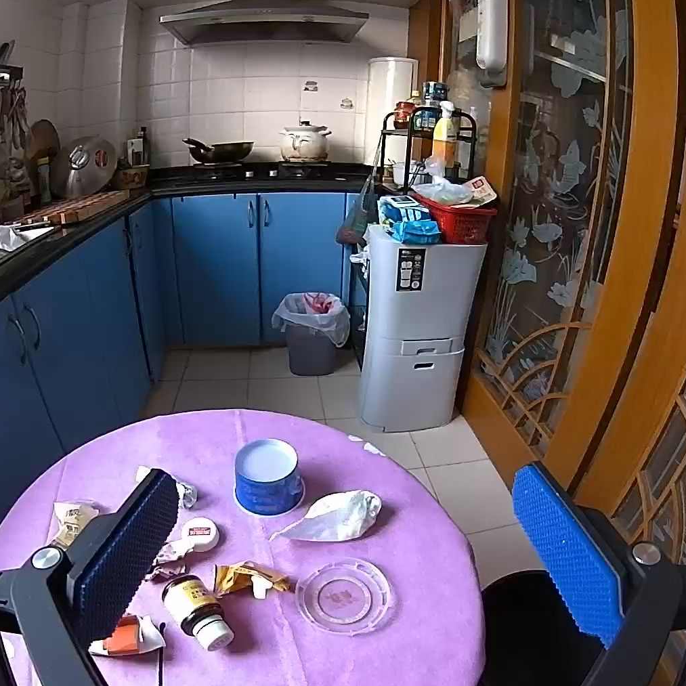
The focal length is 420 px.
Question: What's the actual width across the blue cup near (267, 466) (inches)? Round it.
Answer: The true width of the blue cup near (267, 466) is 3 in.

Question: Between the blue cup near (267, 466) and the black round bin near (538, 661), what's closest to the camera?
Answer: Weighing the blue cup near (267, 466) against the black round bin near (538, 661) for camera distance, the nearer is the blue cup.

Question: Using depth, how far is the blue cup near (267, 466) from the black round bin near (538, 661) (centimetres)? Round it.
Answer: The distance separating the blue cup near (267, 466) and the black round bin near (538, 661) is roughly 59 cm.

